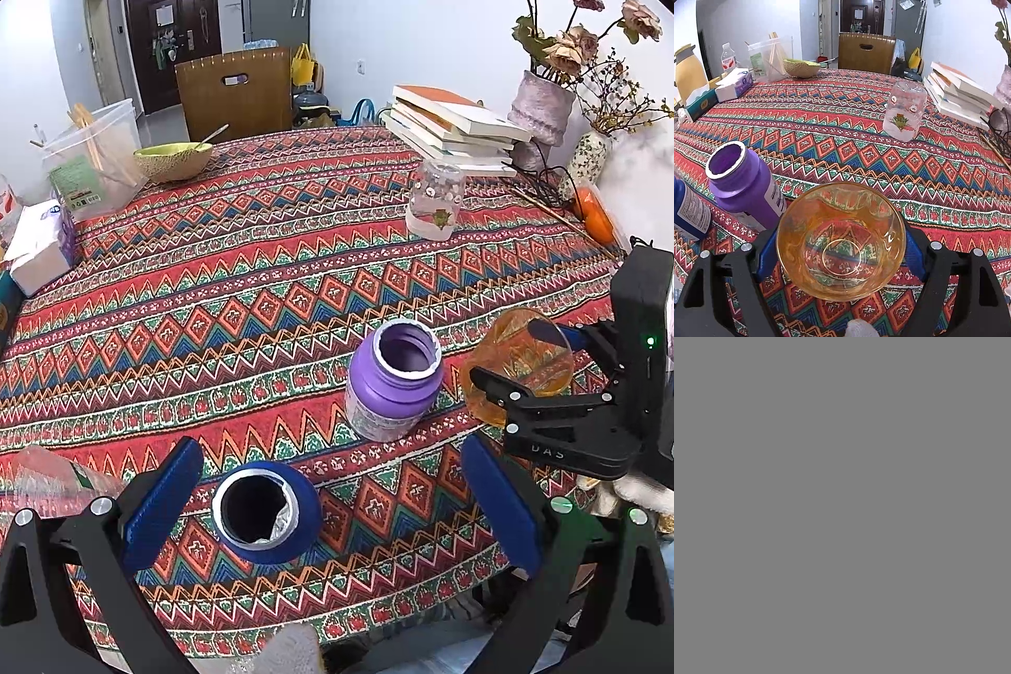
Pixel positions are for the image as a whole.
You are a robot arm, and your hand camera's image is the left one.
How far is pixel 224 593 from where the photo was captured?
175mm

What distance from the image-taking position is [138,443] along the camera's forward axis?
0.235m

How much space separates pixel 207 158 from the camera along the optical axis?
1.481 feet

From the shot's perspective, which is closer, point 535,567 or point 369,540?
point 535,567

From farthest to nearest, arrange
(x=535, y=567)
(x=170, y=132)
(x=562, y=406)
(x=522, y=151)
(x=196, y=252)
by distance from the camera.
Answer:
(x=170, y=132), (x=522, y=151), (x=196, y=252), (x=562, y=406), (x=535, y=567)

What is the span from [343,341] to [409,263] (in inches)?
5.28

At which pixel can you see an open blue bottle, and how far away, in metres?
[267, 512], 0.134 metres

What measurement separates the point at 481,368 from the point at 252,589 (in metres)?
0.235

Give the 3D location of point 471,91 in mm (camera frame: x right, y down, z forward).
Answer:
(463, -846, 793)

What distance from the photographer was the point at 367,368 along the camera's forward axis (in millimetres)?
191

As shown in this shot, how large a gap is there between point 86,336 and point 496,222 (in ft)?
1.888

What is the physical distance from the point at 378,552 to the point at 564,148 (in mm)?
868

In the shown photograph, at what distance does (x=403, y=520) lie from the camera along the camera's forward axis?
8.47 inches

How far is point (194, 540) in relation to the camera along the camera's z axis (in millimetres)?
196

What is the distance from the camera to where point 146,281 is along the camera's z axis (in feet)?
1.112

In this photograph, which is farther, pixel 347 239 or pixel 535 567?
pixel 347 239

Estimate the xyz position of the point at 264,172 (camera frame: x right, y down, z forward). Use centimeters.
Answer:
(-11.8, -27.6, 48.0)

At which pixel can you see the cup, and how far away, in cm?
(516,368), 20.5 cm

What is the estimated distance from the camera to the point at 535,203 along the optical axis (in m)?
0.476
